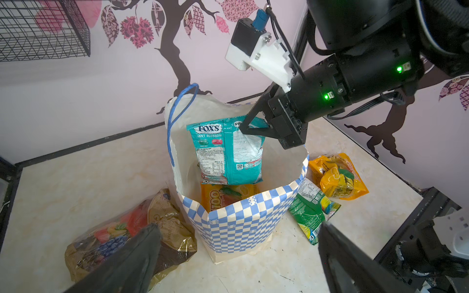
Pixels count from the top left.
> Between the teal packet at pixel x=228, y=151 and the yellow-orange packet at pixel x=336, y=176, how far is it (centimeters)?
36.5 cm.
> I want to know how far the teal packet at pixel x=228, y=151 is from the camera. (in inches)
11.9 in.
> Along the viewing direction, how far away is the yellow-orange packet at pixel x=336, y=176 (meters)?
0.482 m.
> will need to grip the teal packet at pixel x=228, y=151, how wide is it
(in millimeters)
124 mm.
